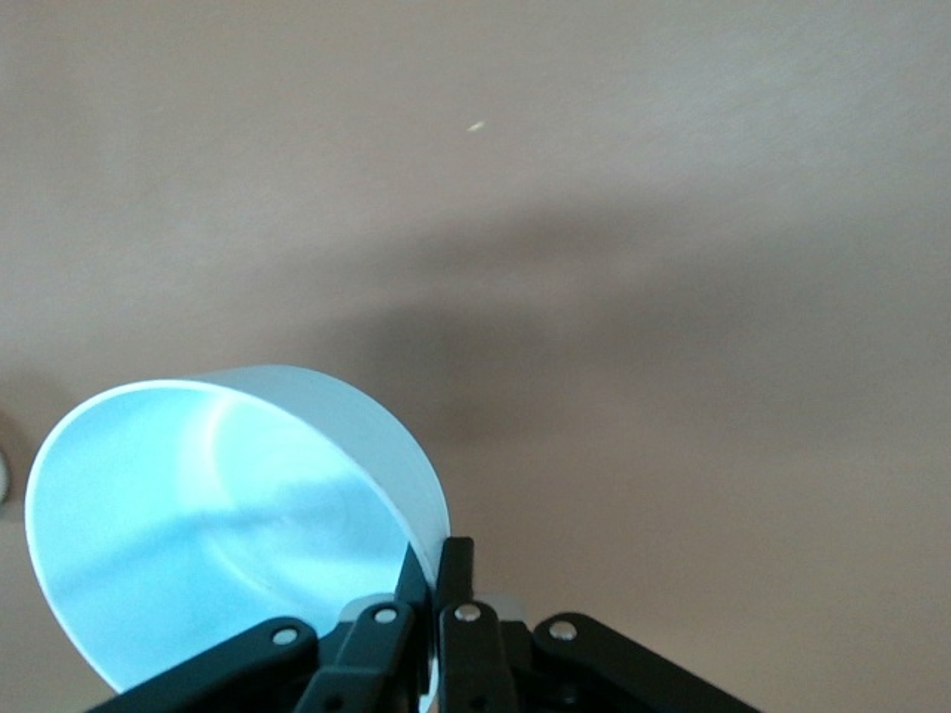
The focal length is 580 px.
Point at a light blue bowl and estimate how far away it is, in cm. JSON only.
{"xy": [205, 505], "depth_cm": 19.8}
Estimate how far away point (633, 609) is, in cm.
37.9
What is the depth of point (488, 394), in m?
0.361
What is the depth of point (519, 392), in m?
0.354
